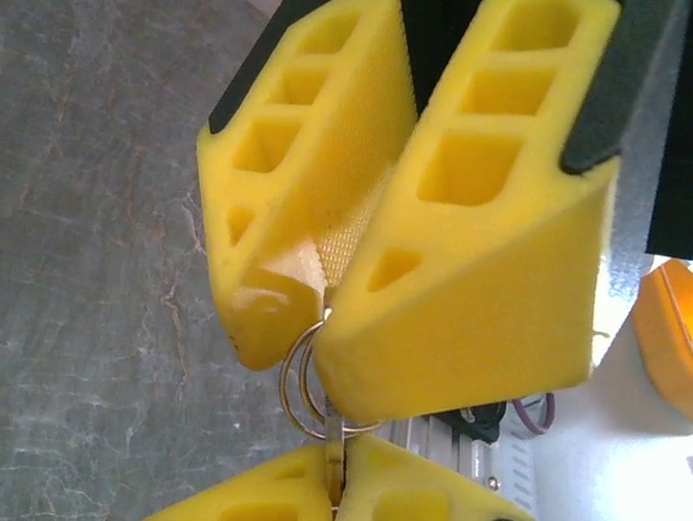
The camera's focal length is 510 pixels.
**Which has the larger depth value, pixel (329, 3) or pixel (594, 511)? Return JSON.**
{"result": "pixel (594, 511)"}

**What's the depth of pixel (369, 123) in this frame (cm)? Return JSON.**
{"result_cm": 8.5}

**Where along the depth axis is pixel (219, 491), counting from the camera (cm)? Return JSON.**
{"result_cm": 6.9}

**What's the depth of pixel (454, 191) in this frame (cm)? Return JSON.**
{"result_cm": 6.7}

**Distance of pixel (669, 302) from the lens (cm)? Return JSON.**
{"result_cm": 62.9}

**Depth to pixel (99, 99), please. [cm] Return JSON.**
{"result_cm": 33.8}

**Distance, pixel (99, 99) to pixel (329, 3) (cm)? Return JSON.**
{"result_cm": 30.2}

